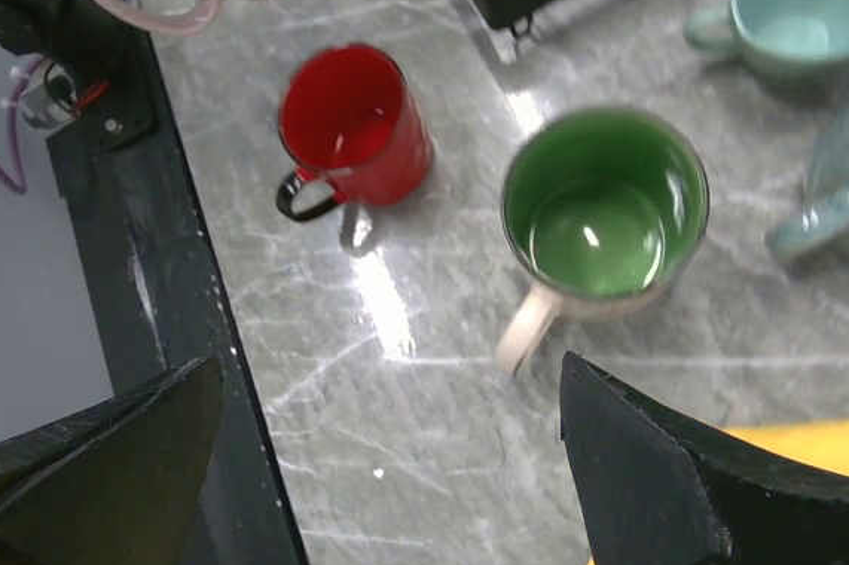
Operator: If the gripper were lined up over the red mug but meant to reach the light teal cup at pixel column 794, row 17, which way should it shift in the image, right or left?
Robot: right
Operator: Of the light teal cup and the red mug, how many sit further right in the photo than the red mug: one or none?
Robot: one
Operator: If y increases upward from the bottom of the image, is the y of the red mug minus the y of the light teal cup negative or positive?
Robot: negative
